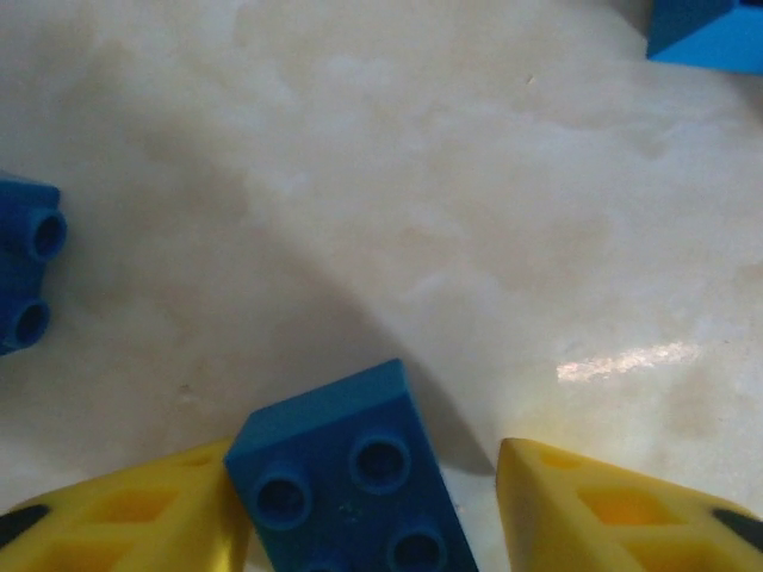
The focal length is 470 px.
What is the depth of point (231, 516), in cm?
7.7
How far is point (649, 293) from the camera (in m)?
0.09
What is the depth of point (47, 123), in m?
0.08
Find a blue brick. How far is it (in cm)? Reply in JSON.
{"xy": [347, 489], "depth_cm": 7.1}
